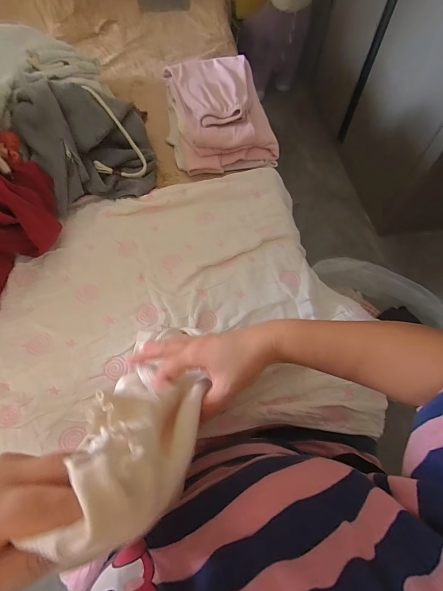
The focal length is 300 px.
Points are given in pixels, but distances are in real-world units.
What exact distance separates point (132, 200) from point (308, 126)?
3.163 ft

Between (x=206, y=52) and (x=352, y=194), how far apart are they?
2.299ft

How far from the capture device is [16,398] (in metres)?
0.48

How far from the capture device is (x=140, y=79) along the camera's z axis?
0.91m

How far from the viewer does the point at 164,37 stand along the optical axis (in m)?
1.00

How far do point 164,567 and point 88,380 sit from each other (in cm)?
31.5

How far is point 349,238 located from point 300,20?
0.97 metres

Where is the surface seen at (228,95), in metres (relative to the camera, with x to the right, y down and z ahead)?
(0.018, -0.465, 0.718)

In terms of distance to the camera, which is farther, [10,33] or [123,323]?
[10,33]

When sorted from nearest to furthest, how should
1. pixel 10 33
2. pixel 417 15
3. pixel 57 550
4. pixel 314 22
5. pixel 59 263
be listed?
pixel 57 550 < pixel 59 263 < pixel 10 33 < pixel 417 15 < pixel 314 22

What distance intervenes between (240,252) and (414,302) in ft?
1.76

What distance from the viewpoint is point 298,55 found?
1.42m

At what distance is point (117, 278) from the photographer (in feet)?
1.89

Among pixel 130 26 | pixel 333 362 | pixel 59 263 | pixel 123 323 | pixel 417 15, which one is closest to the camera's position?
pixel 333 362

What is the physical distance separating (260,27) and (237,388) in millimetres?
1636

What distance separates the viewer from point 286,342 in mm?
297

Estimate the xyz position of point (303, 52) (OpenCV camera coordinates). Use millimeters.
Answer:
(376, -1108, 1401)

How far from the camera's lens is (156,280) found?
1.878 ft

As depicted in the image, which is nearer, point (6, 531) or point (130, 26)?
point (6, 531)

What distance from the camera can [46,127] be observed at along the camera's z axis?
59.0cm

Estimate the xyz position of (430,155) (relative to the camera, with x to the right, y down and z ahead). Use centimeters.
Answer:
(61.2, -41.0, 88.8)

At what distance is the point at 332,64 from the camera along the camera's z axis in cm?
123.5

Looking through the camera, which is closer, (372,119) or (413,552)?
(413,552)
